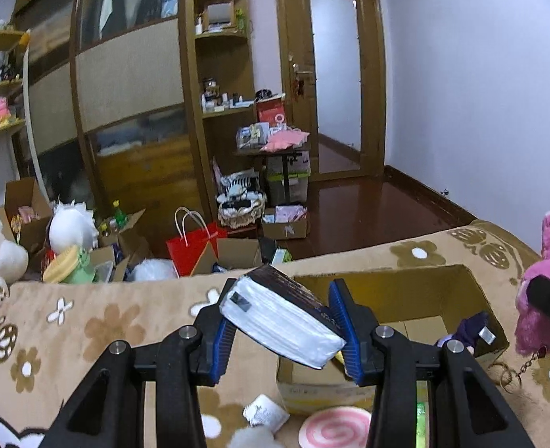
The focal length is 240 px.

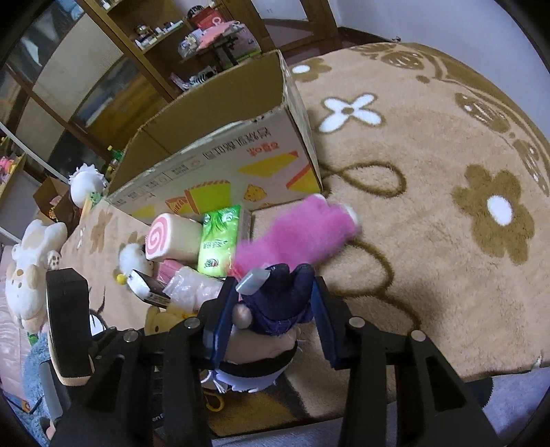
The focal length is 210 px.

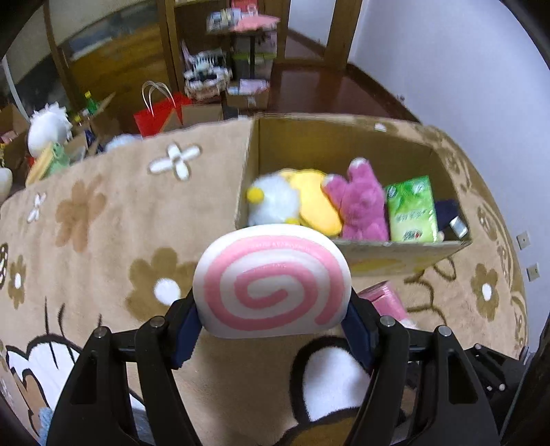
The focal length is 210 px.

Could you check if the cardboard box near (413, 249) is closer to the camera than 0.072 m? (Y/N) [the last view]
N
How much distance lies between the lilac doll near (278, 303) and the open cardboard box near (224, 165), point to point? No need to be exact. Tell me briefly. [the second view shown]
About 0.12 m apart.
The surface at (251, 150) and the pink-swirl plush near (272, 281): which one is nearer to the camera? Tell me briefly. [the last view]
Should be the pink-swirl plush near (272, 281).
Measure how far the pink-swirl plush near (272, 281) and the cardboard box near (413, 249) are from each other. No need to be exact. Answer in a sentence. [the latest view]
They're about 0.14 m apart.
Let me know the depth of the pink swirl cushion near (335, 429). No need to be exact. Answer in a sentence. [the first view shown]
The pink swirl cushion near (335, 429) sits about 0.17 m away.
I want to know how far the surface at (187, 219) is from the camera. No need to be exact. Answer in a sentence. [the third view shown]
The camera is 0.27 m from the surface at (187, 219).
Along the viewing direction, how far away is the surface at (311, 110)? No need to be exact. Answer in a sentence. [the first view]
I'd estimate 1.74 m.
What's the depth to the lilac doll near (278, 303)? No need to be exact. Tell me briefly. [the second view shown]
About 0.11 m.
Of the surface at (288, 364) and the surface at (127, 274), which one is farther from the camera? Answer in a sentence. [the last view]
The surface at (127, 274) is the more distant one.
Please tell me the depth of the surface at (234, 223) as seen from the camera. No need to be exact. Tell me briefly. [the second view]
Depth: 0.21 m.
